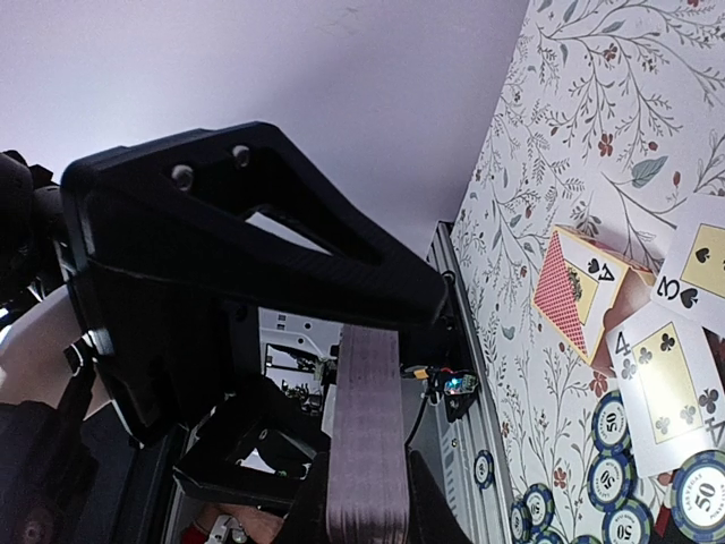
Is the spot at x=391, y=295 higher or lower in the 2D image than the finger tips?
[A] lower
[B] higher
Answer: [B] higher
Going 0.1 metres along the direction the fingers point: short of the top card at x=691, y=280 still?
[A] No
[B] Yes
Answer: [A] No
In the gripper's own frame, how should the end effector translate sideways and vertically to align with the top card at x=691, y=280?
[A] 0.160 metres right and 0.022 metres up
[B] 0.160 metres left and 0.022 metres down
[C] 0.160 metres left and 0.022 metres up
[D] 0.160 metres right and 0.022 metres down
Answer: [A] 0.160 metres right and 0.022 metres up
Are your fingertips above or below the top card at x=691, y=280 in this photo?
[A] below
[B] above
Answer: [A] below
